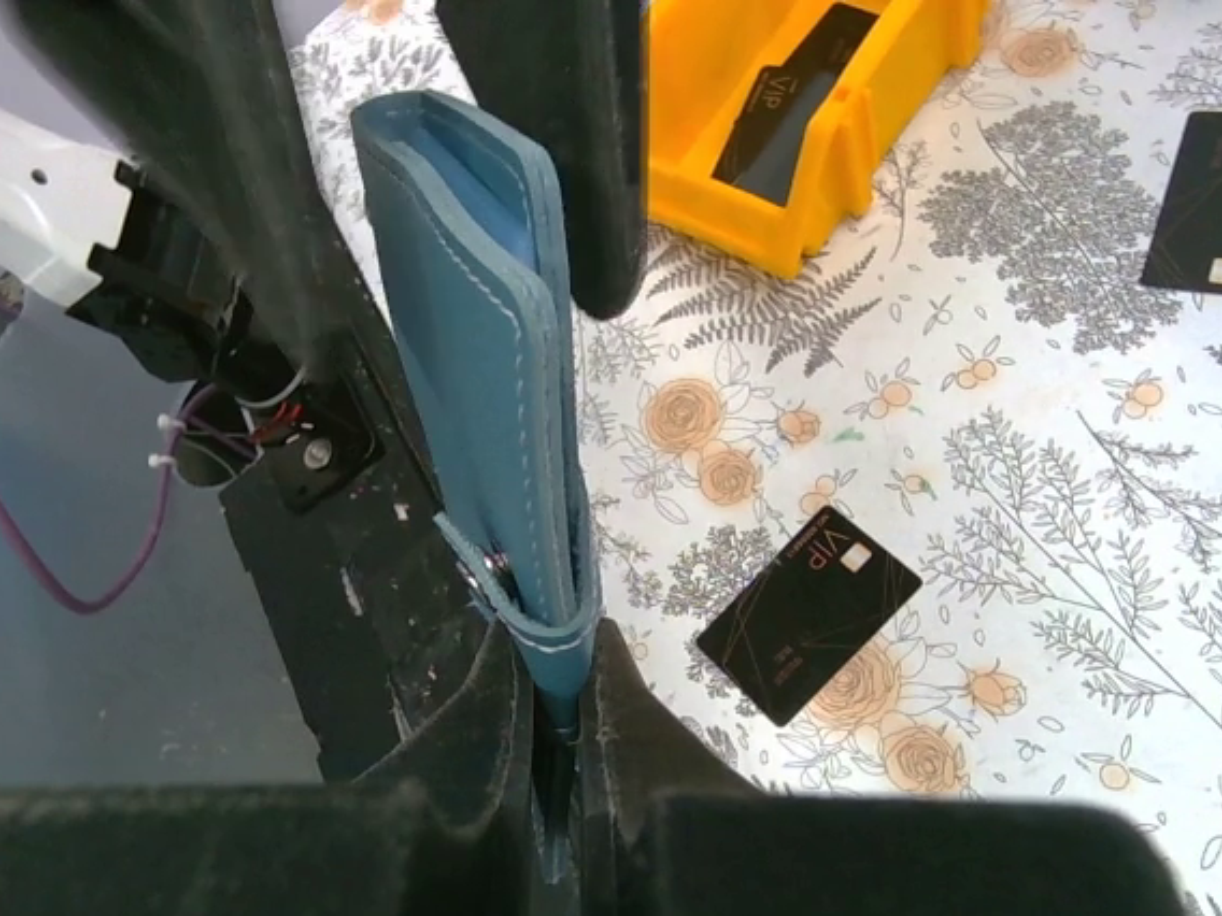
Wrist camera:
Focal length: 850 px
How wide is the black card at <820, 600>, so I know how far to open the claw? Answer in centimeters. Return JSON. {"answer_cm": 5.3}
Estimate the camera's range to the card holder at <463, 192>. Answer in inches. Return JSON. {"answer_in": 3.8}
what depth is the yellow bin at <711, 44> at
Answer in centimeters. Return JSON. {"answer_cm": 42.5}
